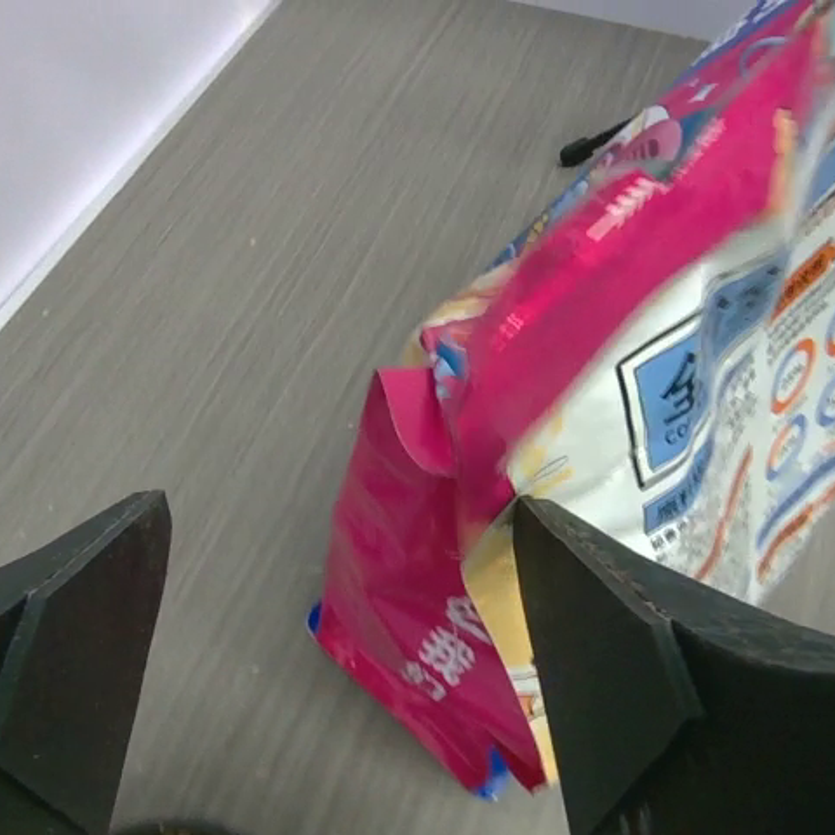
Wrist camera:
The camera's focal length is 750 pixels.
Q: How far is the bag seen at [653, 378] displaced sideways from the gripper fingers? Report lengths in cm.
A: right: 6.1 centimetres
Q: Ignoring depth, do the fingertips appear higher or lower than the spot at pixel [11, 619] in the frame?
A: higher
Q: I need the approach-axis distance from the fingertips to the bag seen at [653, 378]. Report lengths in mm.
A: roughly 17 millimetres
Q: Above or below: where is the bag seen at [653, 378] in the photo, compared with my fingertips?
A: above
